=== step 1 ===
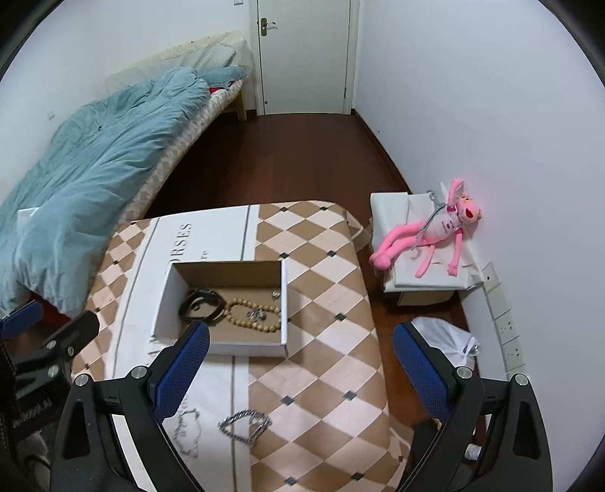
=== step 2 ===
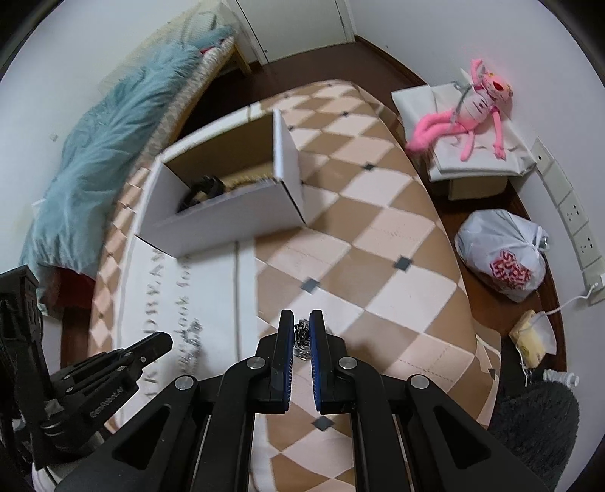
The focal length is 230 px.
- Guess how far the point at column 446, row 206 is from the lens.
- 618 millimetres
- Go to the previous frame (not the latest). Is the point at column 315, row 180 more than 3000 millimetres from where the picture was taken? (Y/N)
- N
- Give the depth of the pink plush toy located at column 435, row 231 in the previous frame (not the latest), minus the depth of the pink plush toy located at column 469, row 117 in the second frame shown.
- 239 millimetres
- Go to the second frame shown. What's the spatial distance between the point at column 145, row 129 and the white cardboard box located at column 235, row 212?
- 608 millimetres
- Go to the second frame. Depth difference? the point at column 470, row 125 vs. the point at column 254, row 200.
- 286 millimetres
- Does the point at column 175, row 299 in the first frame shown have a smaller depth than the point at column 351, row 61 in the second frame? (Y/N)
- Y
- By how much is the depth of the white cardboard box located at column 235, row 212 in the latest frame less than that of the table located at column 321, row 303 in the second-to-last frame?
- 153 millimetres
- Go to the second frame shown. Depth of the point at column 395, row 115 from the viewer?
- 408 millimetres
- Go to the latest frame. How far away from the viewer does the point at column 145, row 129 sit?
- 501 millimetres
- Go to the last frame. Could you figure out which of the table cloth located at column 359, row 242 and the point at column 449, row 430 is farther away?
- the table cloth located at column 359, row 242
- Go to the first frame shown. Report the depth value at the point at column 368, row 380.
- 274 millimetres
